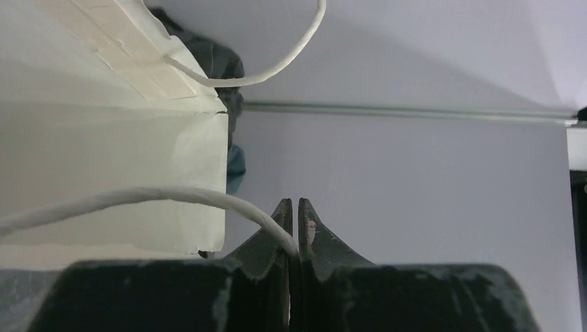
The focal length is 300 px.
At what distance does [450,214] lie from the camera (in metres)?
0.802

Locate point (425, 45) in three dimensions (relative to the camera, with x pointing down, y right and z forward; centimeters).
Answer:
(-24.0, 25.1, 58.8)

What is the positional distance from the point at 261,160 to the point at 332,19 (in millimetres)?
484

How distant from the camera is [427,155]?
841mm

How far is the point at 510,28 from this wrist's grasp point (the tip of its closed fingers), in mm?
583

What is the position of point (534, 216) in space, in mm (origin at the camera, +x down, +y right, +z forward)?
(127, 613, 768)

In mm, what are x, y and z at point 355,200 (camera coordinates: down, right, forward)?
(94, 162, 850)

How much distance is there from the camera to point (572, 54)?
0.563 metres

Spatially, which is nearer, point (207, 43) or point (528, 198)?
point (207, 43)

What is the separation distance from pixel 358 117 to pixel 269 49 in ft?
1.176

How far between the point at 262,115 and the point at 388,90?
387 mm

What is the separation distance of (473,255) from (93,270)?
0.910 meters

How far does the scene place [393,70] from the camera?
68.5 cm

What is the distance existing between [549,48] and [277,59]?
534mm

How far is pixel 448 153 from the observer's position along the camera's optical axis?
32.77 inches

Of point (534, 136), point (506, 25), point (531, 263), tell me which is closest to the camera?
point (506, 25)

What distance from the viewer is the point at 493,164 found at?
80.8cm

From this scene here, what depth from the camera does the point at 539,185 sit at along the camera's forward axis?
780 mm

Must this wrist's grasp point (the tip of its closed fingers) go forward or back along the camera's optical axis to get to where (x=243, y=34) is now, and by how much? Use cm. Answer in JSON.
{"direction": "forward", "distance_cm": 45.4}

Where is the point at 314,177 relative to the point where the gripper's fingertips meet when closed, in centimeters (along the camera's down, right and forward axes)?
(1.2, 5.0, 73.1)

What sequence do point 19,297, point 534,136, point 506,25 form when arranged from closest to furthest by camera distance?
point 19,297 → point 506,25 → point 534,136

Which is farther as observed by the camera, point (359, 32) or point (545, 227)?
point (545, 227)

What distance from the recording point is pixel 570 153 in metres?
0.859

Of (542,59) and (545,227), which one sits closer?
(542,59)

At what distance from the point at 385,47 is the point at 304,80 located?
23.8 centimetres

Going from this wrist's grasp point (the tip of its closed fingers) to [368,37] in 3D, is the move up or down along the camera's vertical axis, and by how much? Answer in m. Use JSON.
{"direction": "up", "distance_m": 0.271}

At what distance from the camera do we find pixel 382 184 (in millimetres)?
846
